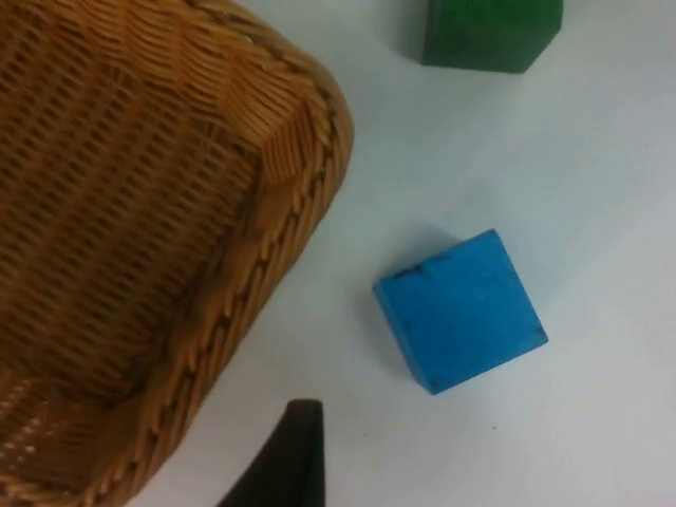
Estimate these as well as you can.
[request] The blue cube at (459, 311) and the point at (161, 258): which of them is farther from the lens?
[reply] point at (161, 258)
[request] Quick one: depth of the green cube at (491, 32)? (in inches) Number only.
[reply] 10.5
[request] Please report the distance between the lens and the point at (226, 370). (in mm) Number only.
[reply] 294
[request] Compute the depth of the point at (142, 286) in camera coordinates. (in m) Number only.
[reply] 0.285
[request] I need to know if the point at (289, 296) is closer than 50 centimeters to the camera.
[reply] Yep
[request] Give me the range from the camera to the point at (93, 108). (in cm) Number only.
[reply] 29.2
